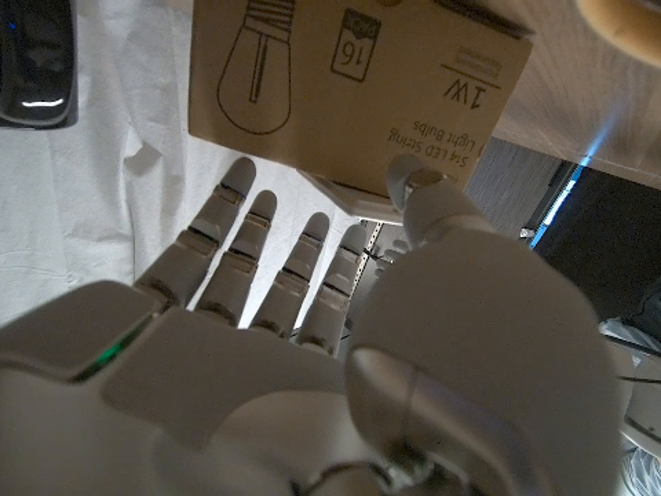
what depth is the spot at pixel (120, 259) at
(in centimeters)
The distance from the camera to the spot at pixel (120, 259) is 62.8 centimeters.
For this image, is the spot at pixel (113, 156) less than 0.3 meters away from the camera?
No.
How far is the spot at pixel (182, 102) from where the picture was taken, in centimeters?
The camera sees the spot at pixel (182, 102) at a depth of 58.0 centimeters.
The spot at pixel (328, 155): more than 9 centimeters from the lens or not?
Yes.
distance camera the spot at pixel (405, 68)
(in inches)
Measured from the camera, the spot at pixel (405, 68) is 5.8 inches away.
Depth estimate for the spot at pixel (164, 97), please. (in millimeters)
Looking through the camera, the spot at pixel (164, 97) is about 554 millimeters away.
